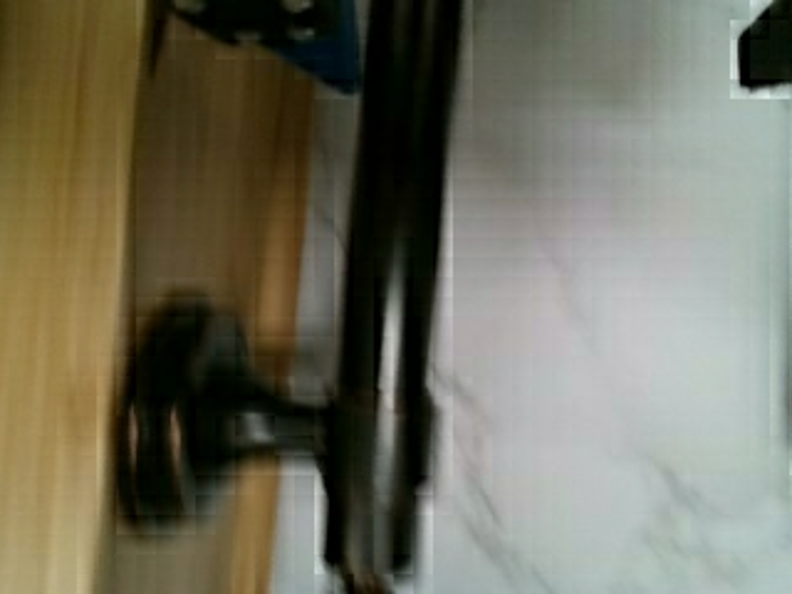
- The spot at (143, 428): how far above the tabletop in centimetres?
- 11.0 cm
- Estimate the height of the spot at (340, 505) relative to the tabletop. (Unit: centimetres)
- 9.1 cm
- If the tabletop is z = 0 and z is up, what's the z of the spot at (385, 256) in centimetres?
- 9.0 cm
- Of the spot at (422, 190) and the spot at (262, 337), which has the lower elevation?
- the spot at (262, 337)
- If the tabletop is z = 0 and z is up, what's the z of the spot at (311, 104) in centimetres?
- 0.0 cm
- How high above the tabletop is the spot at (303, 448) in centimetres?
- 9.0 cm
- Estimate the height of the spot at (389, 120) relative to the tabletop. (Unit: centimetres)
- 9.0 cm
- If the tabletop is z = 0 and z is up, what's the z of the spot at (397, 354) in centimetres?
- 9.0 cm
